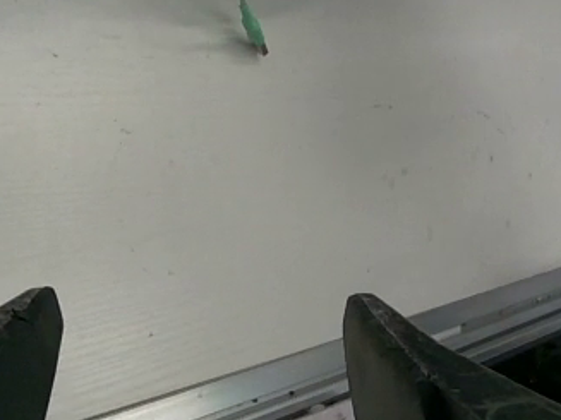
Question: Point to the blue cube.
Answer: no blue cube visible

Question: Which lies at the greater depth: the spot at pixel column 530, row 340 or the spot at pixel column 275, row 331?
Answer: the spot at pixel column 530, row 340

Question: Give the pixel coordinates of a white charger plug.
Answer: not in frame

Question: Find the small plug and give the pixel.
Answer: column 259, row 47

